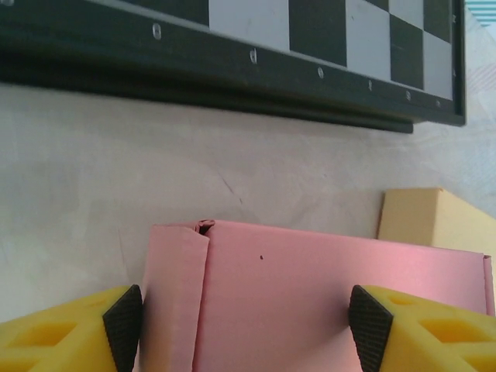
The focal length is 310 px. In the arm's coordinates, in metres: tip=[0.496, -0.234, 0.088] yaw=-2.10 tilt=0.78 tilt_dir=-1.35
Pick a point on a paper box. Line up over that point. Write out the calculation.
Paper box: pixel (271, 294)
Going straight down, the gripper lands at: (246, 302)
Offset right in the picture: about 0.002 m
Offset up in the picture: about 0.005 m
Picture right, in the arm's axes = (cos(yaw), sin(yaw)) = (cos(-2.10), sin(-2.10)) = (-0.505, -0.863)
Picture up, in the arm's axes = (-sin(yaw), cos(yaw)) = (0.863, -0.505)
Move = offset right * picture right + offset up * picture up = 0.002 * (-0.505, -0.863) + 0.005 * (0.863, -0.505) = (0.003, -0.004) m
New position = tip + move = (0.496, -0.234) + (0.003, -0.004) = (0.499, -0.238) m
Length of the move = sqrt(0.003^2 + (-0.004)^2) = 0.005 m
Lined up already (within 0.02 m)? 0.005 < 0.02, so yes
